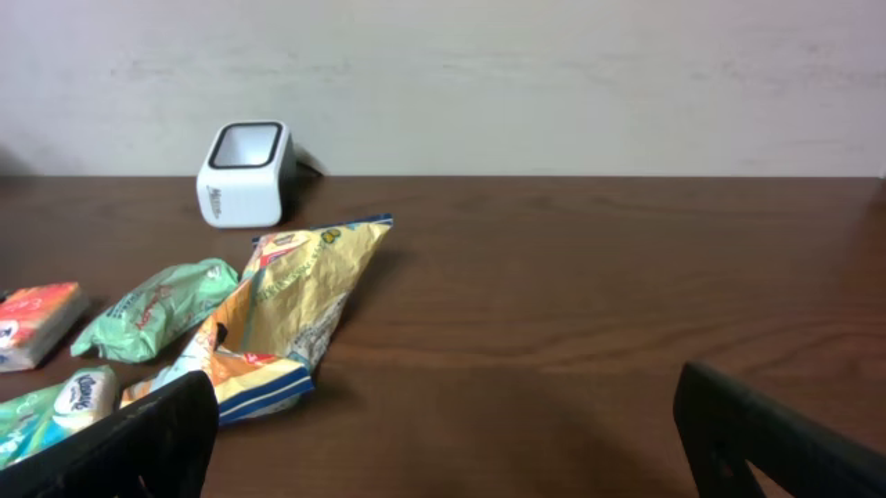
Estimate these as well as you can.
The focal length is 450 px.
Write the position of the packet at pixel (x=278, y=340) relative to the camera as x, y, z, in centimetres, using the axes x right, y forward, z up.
-10.8, 30.2, -6.4
